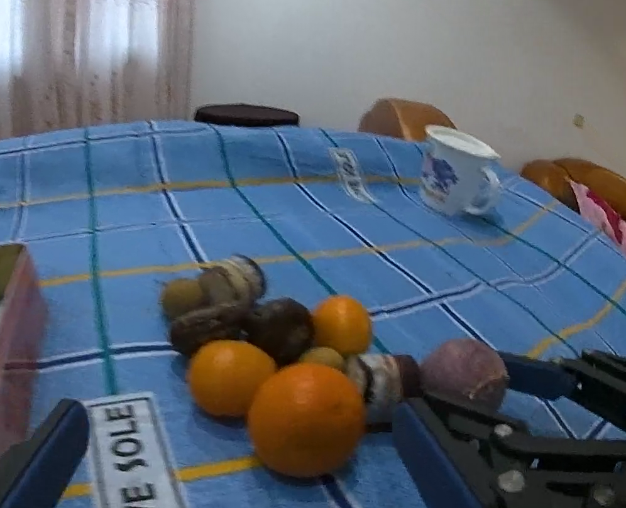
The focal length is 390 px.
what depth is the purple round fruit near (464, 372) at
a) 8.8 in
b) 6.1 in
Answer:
b)
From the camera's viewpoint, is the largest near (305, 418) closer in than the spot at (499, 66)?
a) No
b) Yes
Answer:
b)
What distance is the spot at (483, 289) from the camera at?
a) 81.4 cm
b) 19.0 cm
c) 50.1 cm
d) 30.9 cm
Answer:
d)
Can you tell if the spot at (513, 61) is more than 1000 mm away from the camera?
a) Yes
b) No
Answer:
a)
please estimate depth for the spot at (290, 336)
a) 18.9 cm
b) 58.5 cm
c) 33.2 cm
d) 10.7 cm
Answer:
a)
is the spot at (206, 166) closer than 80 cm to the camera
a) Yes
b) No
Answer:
a)
